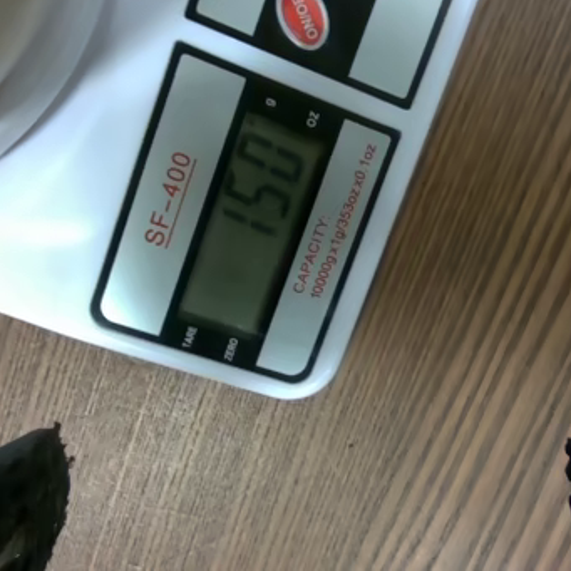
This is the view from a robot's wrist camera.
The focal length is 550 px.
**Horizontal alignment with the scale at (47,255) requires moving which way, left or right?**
left

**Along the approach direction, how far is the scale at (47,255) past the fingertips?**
roughly 0.043 meters

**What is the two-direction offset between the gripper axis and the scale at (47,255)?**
0.065 meters left, 0.021 meters up

